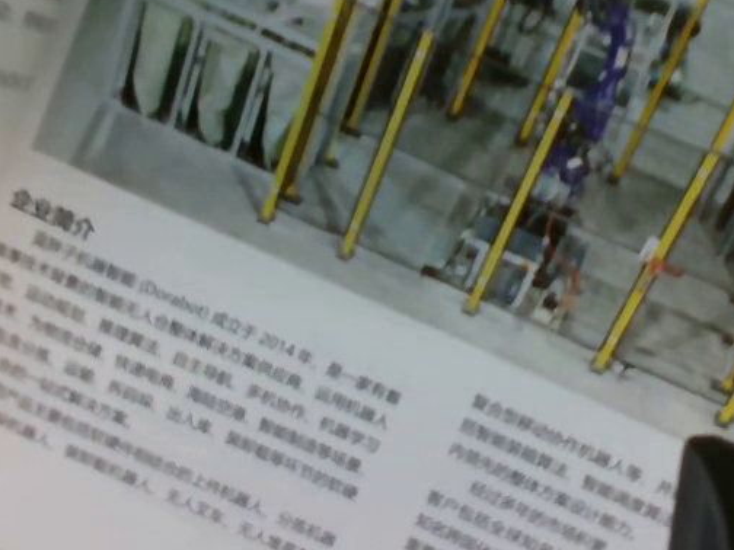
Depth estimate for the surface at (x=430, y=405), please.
6.6in.
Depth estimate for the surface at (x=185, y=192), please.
6.6in.
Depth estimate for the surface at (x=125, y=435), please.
6.9in.
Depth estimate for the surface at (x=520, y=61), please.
6.3in.
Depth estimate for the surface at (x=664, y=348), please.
6.3in.
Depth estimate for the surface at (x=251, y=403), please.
6.8in.
